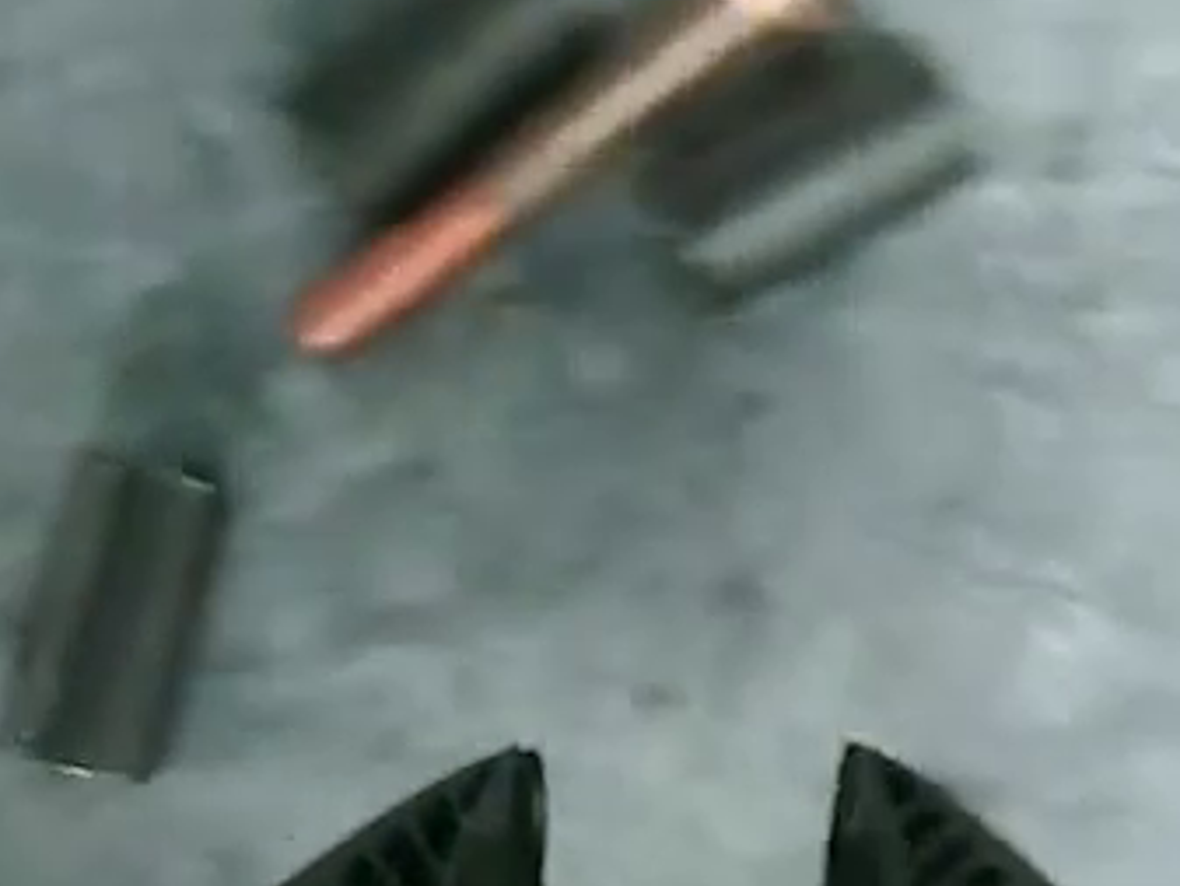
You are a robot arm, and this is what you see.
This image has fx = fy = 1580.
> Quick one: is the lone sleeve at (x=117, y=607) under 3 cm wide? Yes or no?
Yes.
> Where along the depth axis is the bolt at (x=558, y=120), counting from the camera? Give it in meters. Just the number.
0.177
